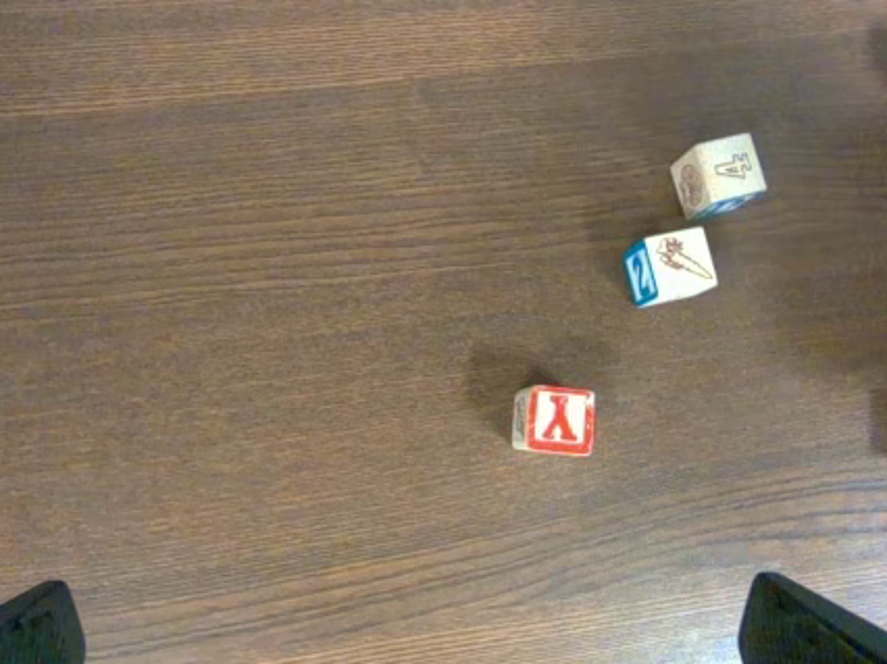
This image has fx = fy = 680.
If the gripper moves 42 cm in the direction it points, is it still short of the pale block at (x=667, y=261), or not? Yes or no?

no

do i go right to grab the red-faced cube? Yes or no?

yes

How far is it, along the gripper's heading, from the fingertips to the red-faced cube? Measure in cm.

20.3 cm or so.

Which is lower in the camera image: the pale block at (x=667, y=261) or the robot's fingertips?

The robot's fingertips are lower in the camera image.

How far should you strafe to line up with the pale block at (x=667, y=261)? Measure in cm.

Looks like 12.1 cm to the right.

